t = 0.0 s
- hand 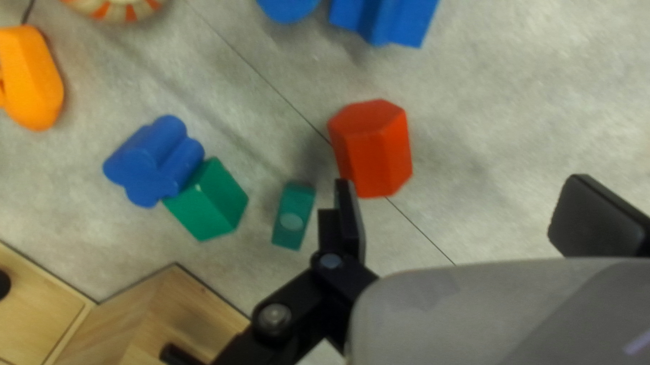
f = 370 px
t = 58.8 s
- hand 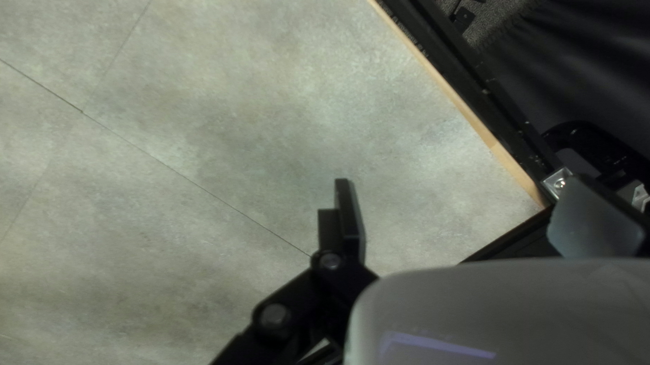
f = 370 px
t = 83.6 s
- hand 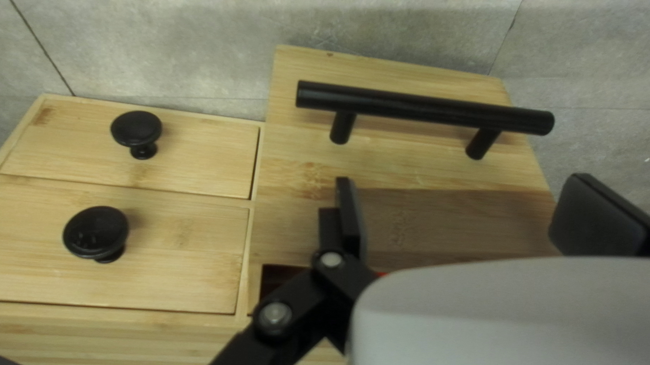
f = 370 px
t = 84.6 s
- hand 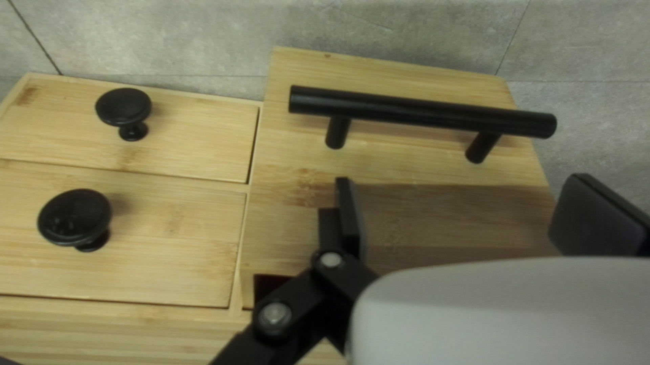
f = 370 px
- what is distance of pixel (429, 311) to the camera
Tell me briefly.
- The photo places pixel (429, 311) at a depth of 7.3 cm.
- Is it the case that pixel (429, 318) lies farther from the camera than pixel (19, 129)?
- No
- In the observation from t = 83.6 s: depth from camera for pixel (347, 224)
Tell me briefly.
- The scene depth at pixel (347, 224) is 11.7 cm.
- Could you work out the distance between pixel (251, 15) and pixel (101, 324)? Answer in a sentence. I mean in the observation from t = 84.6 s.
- The segment joining pixel (251, 15) and pixel (101, 324) has a length of 18.7 cm.
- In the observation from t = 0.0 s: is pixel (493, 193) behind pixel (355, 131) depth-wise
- Yes
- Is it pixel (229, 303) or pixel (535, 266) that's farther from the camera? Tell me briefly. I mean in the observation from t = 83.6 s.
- For pixel (229, 303) versus pixel (535, 266), the deeper object is pixel (229, 303).
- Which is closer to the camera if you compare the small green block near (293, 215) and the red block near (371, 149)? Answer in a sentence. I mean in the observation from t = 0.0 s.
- From the camera's viewpoint, the closer of the small green block near (293, 215) and the red block near (371, 149) is the red block.
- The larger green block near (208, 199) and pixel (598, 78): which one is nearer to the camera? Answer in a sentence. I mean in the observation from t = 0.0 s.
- Comparing how far the larger green block near (208, 199) and pixel (598, 78) are from the camera, the nearer is pixel (598, 78).
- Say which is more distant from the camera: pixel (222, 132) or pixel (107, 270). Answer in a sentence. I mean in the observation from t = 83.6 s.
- Comparing pixel (222, 132) with pixel (107, 270), the object at greater depth is pixel (222, 132).
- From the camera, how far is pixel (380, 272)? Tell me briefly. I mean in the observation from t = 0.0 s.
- Pixel (380, 272) has a depth from the camera of 29.3 cm.
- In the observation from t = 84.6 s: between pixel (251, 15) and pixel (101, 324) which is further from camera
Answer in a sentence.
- Measured from the camera, the farther of pixel (251, 15) and pixel (101, 324) is pixel (251, 15).
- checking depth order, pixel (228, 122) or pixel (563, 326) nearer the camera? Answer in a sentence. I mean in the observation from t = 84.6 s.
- Of the two, pixel (228, 122) and pixel (563, 326), the one nearest the camera is pixel (563, 326).
